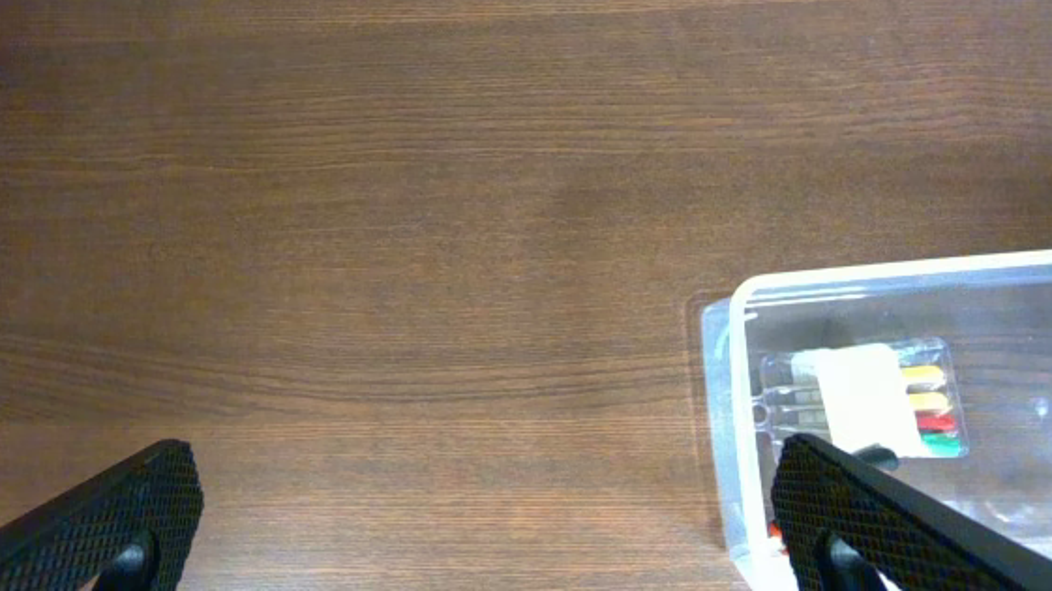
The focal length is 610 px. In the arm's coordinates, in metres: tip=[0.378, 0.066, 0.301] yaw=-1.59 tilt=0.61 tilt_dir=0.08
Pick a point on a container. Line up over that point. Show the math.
Container: pixel (979, 318)
Spot straight below the gripper: (520, 378)
Error right in the picture ≈ 0.297 m
Error up in the picture ≈ 0.043 m
Picture right, in the arm's axes = (cos(yaw), sin(yaw)) = (cos(-1.59), sin(-1.59)) = (-0.019, -1.000)
Picture up, in the arm's axes = (-sin(yaw), cos(yaw)) = (1.000, -0.019)
Move = error right * picture right + error up * picture up = 0.297 * (-0.019, -1.000) + 0.043 * (1.000, -0.019) = (0.037, -0.298) m
Goal = tip + move = (0.378, 0.066) + (0.037, -0.298) = (0.415, -0.232) m
Length of the move = sqrt(0.037^2 + (-0.298)^2) = 0.300 m
Lined up before the move (within 0.02 m)? 0.300 >= 0.02, so no
